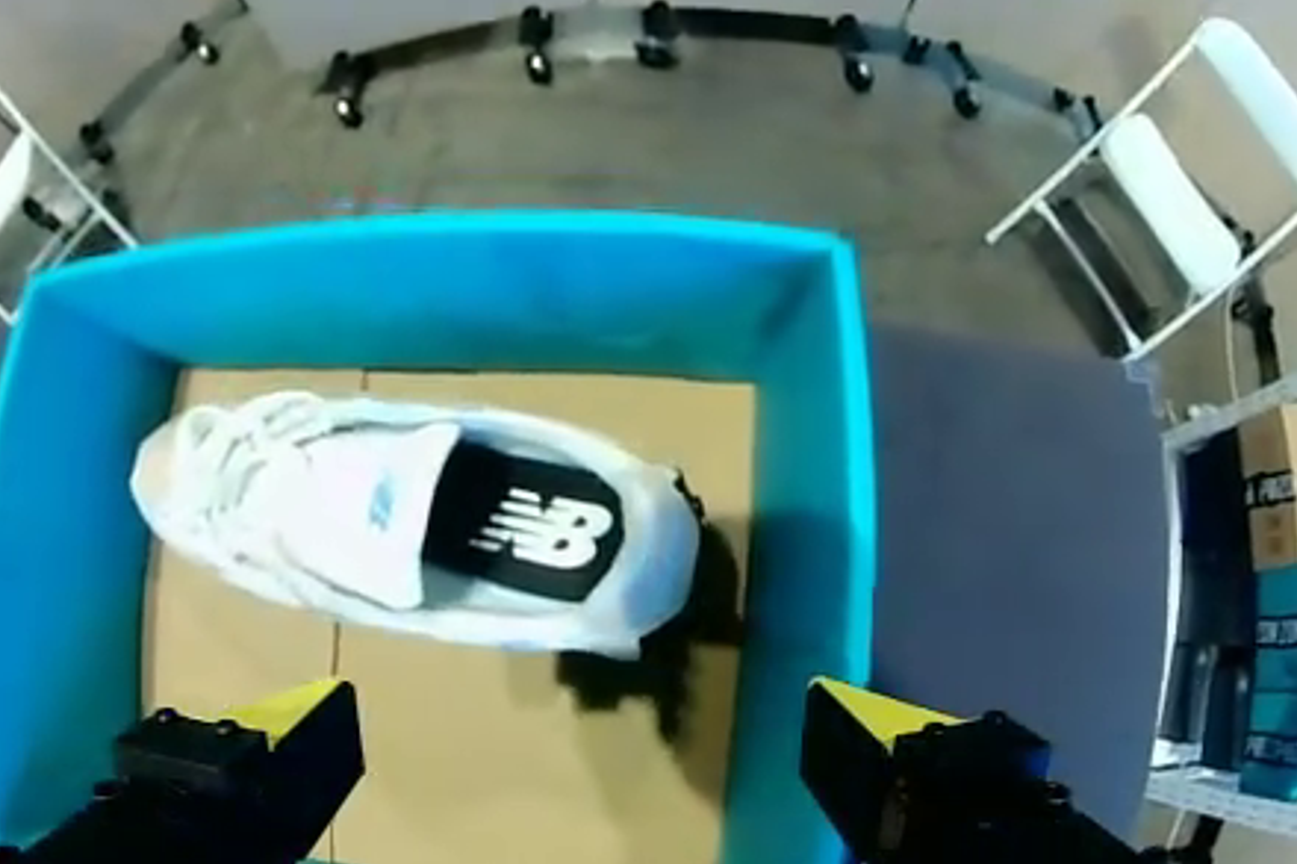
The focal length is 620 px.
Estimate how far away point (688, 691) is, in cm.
28.7
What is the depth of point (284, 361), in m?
0.321
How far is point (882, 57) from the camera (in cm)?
132.0
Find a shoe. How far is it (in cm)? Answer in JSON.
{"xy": [411, 523], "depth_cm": 19.7}
